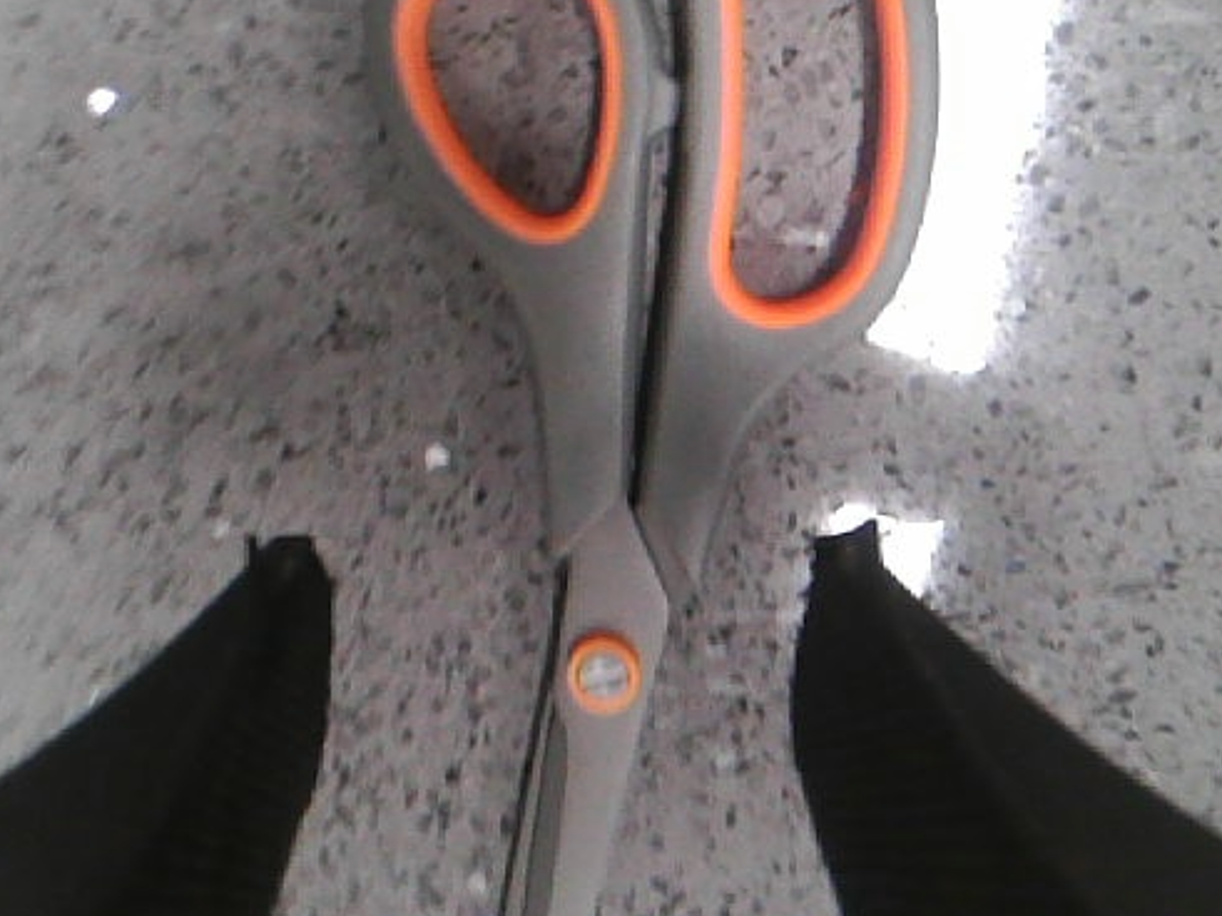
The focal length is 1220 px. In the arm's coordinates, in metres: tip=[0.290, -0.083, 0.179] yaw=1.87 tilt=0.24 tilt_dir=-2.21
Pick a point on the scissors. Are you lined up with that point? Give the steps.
Scissors: at (643, 411)
Spot straight below the gripper: (615, 452)
Offset right in the image ~ 0.004 m
Offset up in the image ~ 0.006 m
Image right, in the arm's axes = (cos(yaw), sin(yaw)) = (cos(1.87), sin(1.87)) = (-0.295, 0.956)
Image up, in the arm's axes = (-sin(yaw), cos(yaw)) = (-0.956, -0.295)
Move = offset right * image right + offset up * image up = 0.004 * (-0.295, 0.956) + 0.006 * (-0.956, -0.295) = (-0.007, 0.002) m
New position = tip + move = (0.290, -0.083) + (-0.007, 0.002) = (0.283, -0.081) m
Length of the move = sqrt((-0.007)**2 + 0.002**2) = 0.007 m
Lined up (within 0.02 m)? 0.007 < 0.02, so yes
